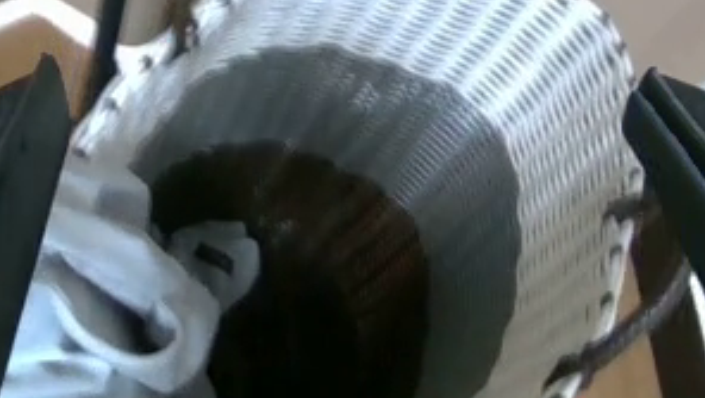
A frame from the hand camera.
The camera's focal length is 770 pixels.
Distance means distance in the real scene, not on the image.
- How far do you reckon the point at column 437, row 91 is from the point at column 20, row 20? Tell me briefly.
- Around 0.521m.
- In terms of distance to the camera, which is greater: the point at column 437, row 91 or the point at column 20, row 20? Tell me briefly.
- The point at column 20, row 20 is further.
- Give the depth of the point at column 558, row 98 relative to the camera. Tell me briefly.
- Roughly 0.676m.
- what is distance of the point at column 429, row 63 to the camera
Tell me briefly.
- Around 0.735m.
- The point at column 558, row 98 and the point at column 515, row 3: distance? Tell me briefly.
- roughly 0.091m
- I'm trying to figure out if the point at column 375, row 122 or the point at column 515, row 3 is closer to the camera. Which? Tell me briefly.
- The point at column 515, row 3, I think.
